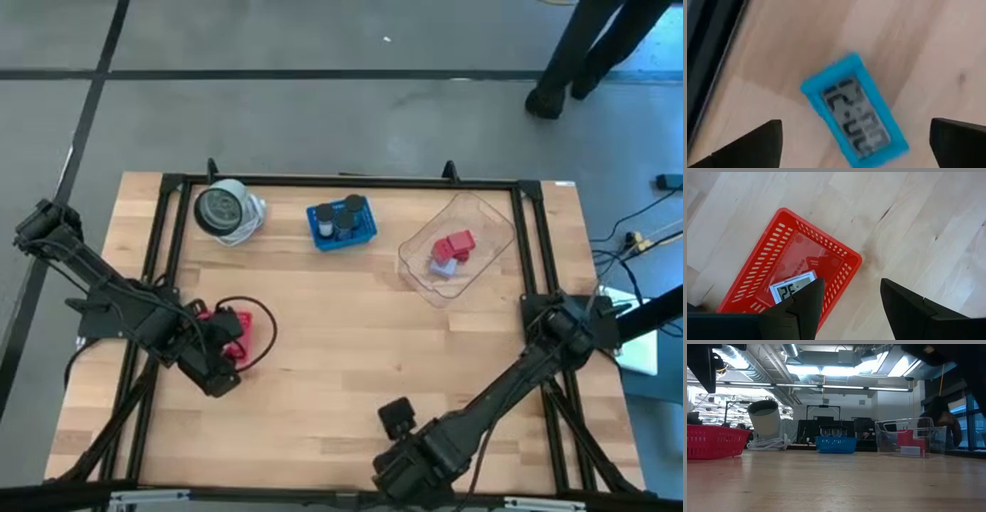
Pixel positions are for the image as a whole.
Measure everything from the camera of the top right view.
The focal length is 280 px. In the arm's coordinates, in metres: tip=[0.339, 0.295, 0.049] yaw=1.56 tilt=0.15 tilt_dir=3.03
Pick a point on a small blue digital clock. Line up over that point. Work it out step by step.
Small blue digital clock: at (856, 113)
Spot straight below the gripper: (852, 102)
Gap right in the picture ≈ 0.003 m
Gap up in the picture ≈ -0.006 m
Picture right, in the arm's axes = (cos(yaw), sin(yaw)) = (cos(1.56), sin(1.56)) = (0.011, 1.000)
Picture up, in the arm's axes = (-sin(yaw), cos(yaw)) = (-1.000, 0.011)
Move = gap right * picture right + gap up * picture up = 0.003 * (0.011, 1.000) + (-0.006) * (-1.000, 0.011) = (0.006, 0.003) m
Goal = tip + move = (0.339, 0.295) + (0.006, 0.003) = (0.345, 0.298) m
Distance to move = sqrt(0.006^2 + 0.003^2) = 0.007 m
Lined up before the move (within 0.02 m)? 0.007 < 0.02, so yes
